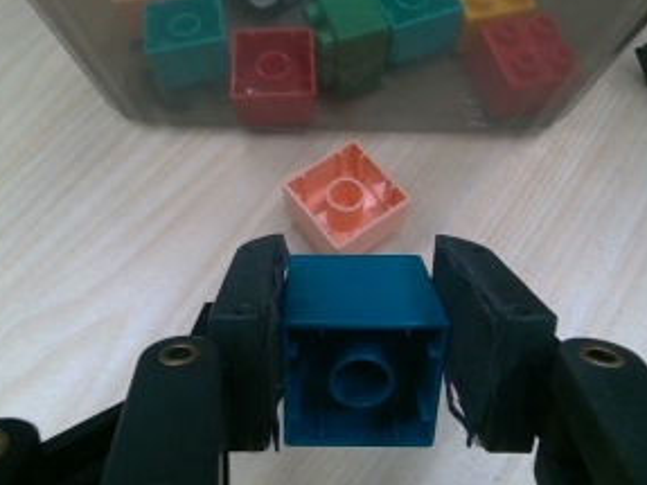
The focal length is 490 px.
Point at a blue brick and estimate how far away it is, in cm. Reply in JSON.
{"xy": [366, 325], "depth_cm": 9.1}
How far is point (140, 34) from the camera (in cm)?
15.8
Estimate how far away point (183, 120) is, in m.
0.20
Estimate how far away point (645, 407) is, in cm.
6.0
